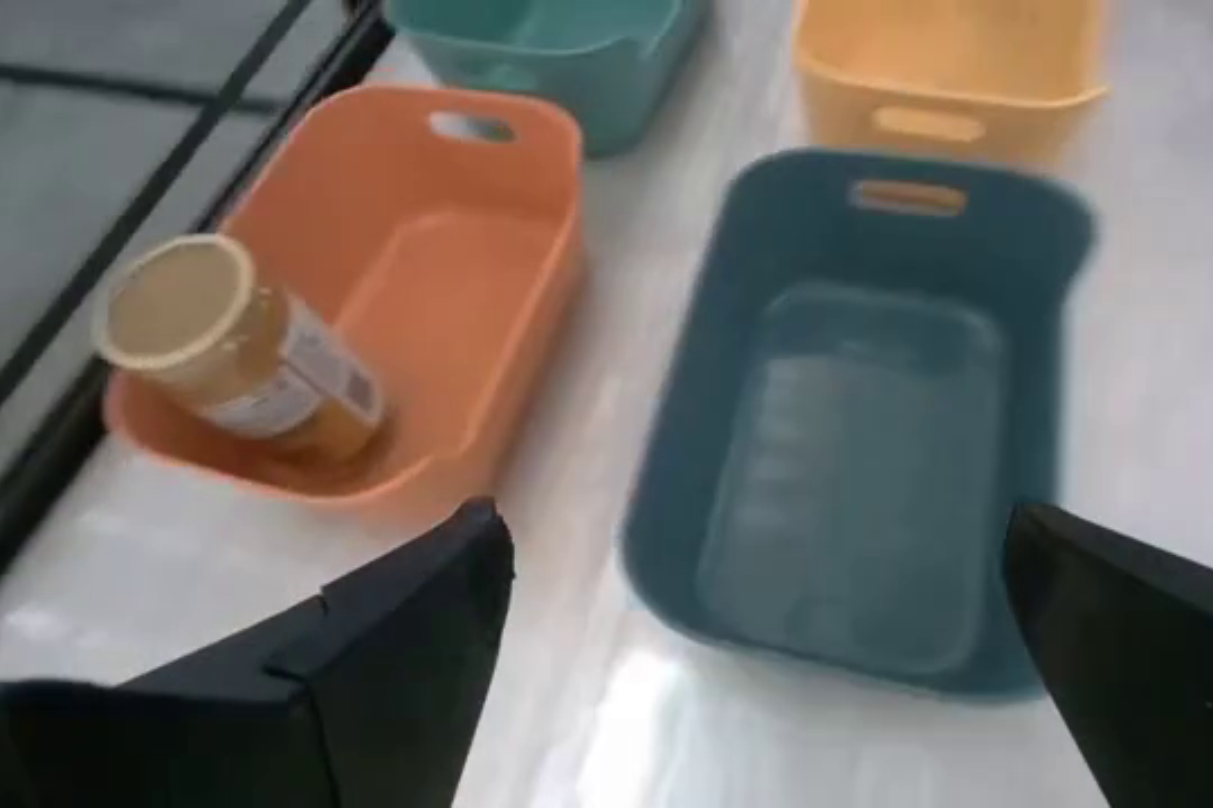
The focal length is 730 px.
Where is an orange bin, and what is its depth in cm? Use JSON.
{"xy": [486, 259], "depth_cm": 39.4}
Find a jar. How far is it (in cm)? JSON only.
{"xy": [230, 346], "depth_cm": 25.0}
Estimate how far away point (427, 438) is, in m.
0.346
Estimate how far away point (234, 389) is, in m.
0.261
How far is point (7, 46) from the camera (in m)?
2.011
